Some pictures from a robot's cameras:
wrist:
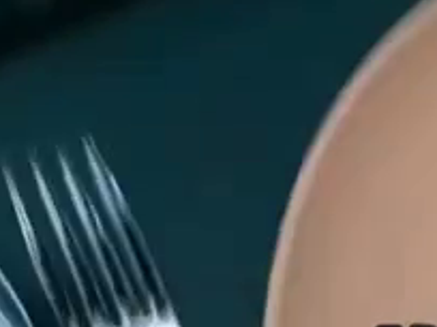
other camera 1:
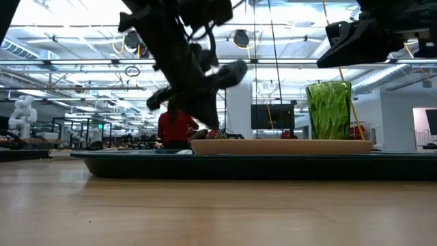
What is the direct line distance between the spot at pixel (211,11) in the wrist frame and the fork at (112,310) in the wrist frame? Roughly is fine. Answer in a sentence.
Measured in 3D, the distance from the spot at pixel (211,11) in the wrist frame to the fork at (112,310) in the wrist frame is 0.09 m.
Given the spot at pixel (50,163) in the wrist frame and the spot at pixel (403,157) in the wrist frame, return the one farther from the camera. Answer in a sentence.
Seen from the camera, of the spot at pixel (50,163) in the wrist frame and the spot at pixel (403,157) in the wrist frame the further one is the spot at pixel (50,163) in the wrist frame.
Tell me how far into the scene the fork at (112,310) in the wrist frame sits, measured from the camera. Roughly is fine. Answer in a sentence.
The distance between the lens and the fork at (112,310) in the wrist frame is 0.17 m.
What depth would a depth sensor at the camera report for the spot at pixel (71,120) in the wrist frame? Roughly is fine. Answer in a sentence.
The range from the camera to the spot at pixel (71,120) in the wrist frame is 0.20 m.
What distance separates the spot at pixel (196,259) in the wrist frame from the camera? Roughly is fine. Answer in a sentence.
The spot at pixel (196,259) in the wrist frame lies at roughly 0.17 m from the camera.
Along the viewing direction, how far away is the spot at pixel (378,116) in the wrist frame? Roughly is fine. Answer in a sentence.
Seen from the camera, the spot at pixel (378,116) in the wrist frame lies at a depth of 0.16 m.
